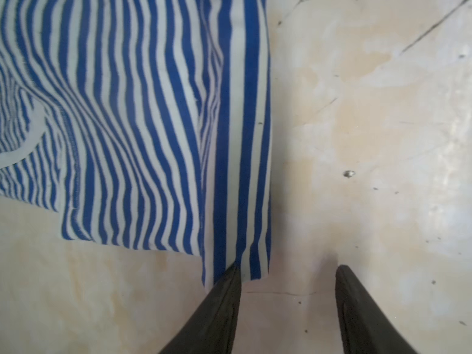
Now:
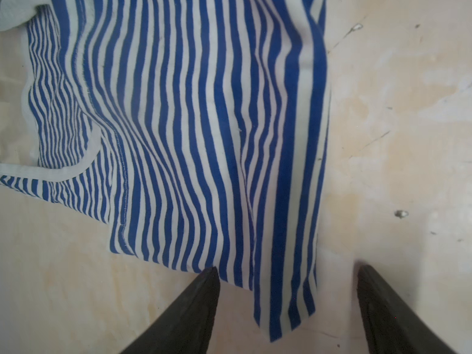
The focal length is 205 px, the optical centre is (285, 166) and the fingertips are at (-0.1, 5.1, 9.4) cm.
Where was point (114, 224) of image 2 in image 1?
[65, 209]
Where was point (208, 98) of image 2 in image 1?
[160, 67]
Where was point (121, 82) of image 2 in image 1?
[63, 51]
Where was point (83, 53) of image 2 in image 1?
[15, 17]
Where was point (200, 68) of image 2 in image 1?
[149, 35]
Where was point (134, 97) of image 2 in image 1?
[79, 67]
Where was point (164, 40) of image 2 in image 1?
[110, 5]
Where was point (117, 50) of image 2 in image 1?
[56, 15]
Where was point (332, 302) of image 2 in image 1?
[293, 263]
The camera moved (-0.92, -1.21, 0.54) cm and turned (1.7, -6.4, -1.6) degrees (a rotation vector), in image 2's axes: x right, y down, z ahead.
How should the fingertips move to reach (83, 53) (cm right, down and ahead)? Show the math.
In image 1: (15, 17)
Lens distortion: small, but non-square pixels can throw off triangulation
Estimated depth ≈ 13.9 cm
Right of the camera ≈ -13.8 cm
Down from the camera ≈ -7.2 cm
From the fingertips = (right, down, depth) − fingertips = (-13.8, -7.2, 13.9) − (-0.1, 5.1, 9.4) = (-13.7, -12.3, 4.5) cm
Would the fingertips close on that exact spot? no
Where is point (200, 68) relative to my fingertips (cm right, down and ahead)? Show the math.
In image 1: (149, 35)
Lens distortion: small, but non-square pixels can throw off triangulation
Estimated depth ≈ 11.2 cm
Right of the camera ≈ -4.7 cm
Down from the camera ≈ -5.0 cm
From the fingertips = (right, down, depth) − fingertips = (-4.7, -5.0, 11.2) − (-0.1, 5.1, 9.4) = (-4.6, -10.1, 1.8) cm
Would the fingertips close on that exact spot? no
